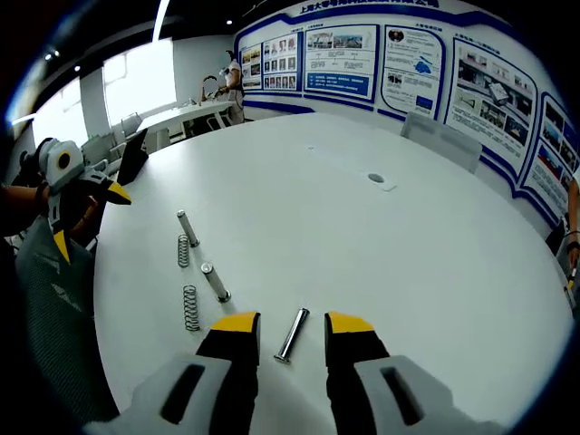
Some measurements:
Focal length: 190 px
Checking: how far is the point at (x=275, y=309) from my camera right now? Looks like 0.185 m.
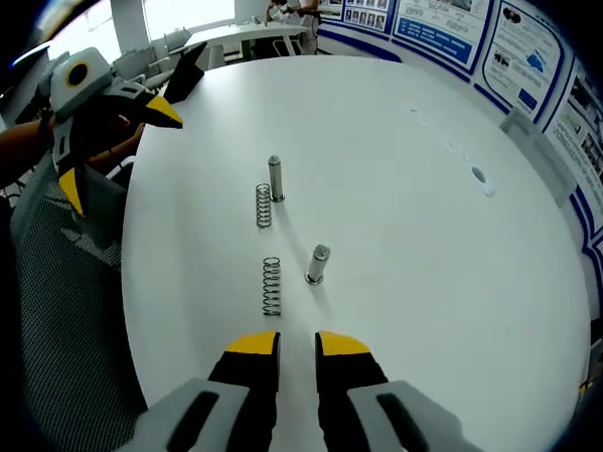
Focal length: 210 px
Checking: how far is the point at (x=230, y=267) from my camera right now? Looks like 0.194 m.
